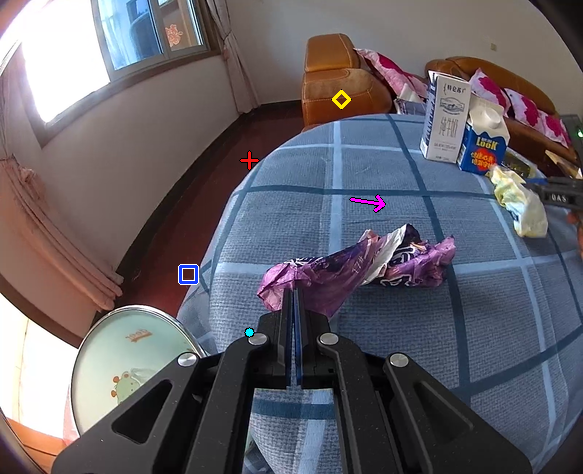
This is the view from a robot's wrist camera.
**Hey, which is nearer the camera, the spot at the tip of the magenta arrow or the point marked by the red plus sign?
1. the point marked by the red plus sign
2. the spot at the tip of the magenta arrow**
2

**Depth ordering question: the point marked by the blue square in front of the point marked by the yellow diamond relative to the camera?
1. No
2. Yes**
1

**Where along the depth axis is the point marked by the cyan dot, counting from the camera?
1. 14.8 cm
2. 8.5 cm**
1

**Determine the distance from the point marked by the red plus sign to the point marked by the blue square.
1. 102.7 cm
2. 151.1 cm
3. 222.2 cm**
1

